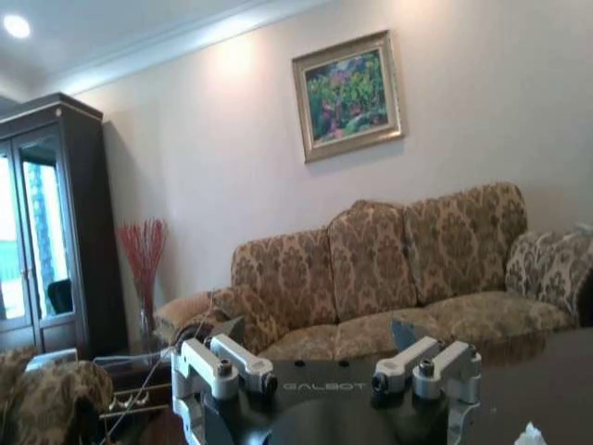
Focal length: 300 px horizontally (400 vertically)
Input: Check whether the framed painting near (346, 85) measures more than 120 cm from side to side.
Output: no
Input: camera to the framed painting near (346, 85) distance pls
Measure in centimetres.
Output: 243.0
